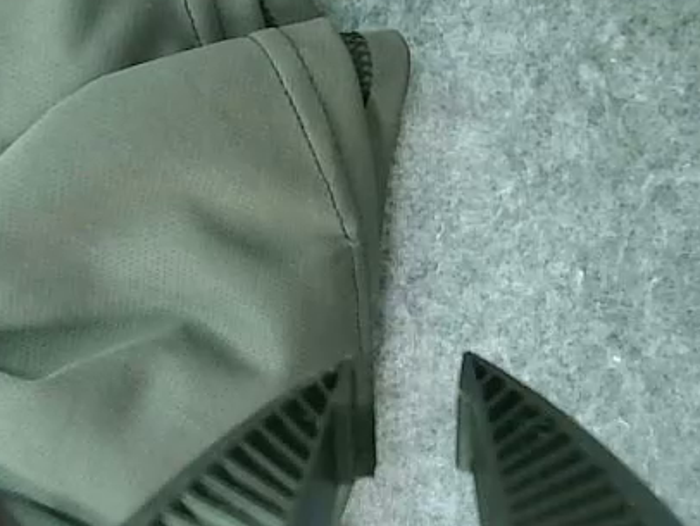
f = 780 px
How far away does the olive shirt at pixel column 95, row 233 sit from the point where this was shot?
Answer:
18.9 centimeters
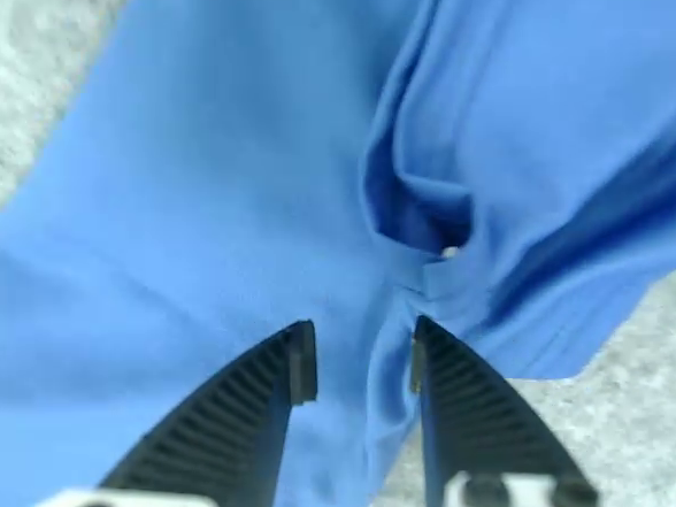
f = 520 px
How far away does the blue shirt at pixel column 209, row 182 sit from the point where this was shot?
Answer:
15.7 centimeters
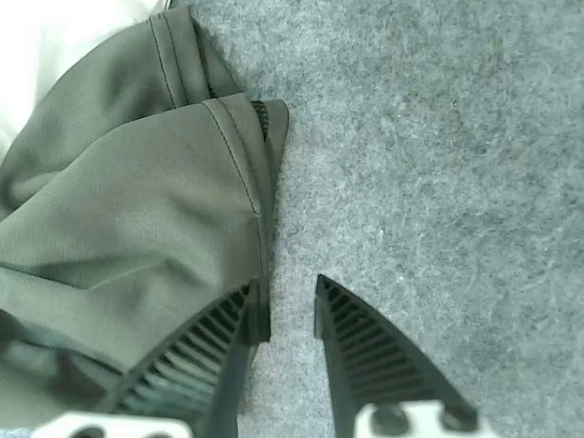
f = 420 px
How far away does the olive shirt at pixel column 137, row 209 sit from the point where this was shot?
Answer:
18.6 centimeters
